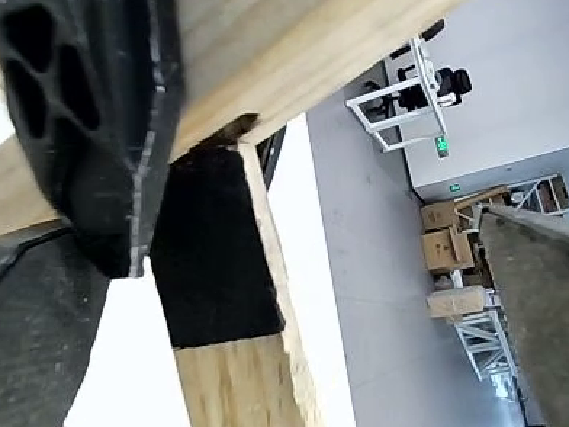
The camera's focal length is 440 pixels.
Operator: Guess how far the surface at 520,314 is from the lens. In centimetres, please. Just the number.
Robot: 8.2
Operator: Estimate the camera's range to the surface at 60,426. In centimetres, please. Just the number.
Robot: 7.9
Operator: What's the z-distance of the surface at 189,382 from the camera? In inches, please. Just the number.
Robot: 4.0
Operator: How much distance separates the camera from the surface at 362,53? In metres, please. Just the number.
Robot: 0.080
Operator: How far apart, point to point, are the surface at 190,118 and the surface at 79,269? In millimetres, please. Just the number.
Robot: 35
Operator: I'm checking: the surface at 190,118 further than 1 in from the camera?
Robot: yep
